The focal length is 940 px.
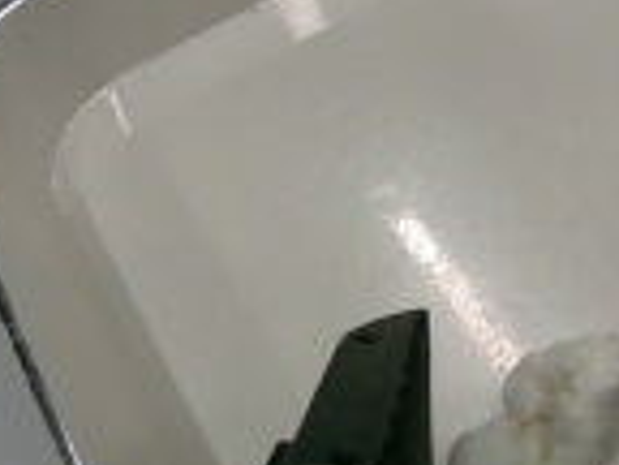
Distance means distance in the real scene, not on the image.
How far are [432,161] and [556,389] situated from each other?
0.047 m

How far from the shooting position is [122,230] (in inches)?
5.89

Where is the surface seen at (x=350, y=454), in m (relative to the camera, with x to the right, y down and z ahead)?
(0.003, 0.017, 0.070)

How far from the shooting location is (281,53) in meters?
0.165

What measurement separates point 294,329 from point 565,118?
2.05 inches

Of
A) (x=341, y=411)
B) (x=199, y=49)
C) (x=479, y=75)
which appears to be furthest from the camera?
(x=199, y=49)

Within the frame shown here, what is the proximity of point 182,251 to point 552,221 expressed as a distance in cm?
5.4

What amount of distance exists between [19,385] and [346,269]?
4.8 cm

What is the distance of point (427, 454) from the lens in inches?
4.13

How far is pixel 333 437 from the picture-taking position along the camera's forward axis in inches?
2.84

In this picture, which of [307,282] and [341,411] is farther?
[307,282]

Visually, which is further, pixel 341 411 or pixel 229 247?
pixel 229 247

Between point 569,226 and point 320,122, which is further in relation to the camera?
point 320,122

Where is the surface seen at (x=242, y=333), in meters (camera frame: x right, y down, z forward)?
(-0.009, 0.014, 0.132)

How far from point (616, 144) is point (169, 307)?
0.226 ft

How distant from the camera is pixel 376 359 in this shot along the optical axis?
3.36 inches

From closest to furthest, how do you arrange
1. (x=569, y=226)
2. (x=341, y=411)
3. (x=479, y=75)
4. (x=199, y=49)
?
1. (x=341, y=411)
2. (x=569, y=226)
3. (x=479, y=75)
4. (x=199, y=49)

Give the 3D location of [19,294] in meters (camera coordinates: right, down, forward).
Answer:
(-0.036, 0.008, 0.130)

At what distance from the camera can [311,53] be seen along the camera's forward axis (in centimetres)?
16.2

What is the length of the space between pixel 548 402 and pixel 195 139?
7.7 cm

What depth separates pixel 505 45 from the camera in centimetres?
15.2

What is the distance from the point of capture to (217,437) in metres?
0.123

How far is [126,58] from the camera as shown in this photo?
0.552 feet
